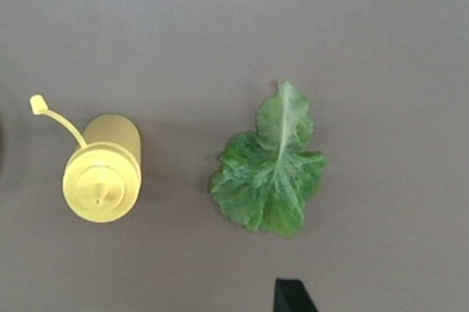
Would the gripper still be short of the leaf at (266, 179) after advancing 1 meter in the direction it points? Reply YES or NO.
NO

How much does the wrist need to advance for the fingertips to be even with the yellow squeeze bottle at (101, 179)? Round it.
Approx. 26 centimeters

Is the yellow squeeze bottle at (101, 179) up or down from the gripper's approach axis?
Down

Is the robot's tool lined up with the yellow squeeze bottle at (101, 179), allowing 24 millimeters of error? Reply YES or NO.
NO

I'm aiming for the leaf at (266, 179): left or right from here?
Right

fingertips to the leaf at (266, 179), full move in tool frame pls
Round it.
Right by 13 centimeters, down by 8 centimeters and forward by 40 centimeters

